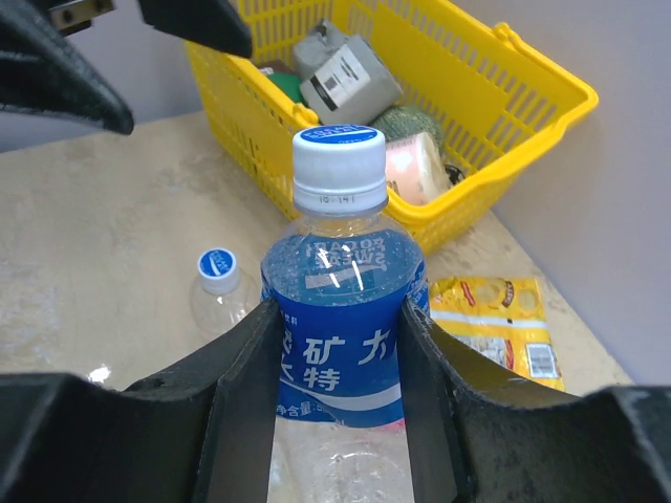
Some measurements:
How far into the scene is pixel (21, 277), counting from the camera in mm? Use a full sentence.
Looking through the camera, pixel (21, 277) is about 503 mm away.

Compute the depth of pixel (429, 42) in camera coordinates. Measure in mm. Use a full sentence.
The camera is separated from pixel (429, 42) by 576 mm.

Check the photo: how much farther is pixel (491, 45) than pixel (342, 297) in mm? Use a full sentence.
Depth-wise, pixel (491, 45) exceeds pixel (342, 297) by 386 mm.

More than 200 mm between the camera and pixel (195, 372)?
no

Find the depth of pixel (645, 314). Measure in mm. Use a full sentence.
Judging by eye, pixel (645, 314) is 503 mm from the camera.

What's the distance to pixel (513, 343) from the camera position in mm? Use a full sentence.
The distance from the camera to pixel (513, 343) is 521 mm.

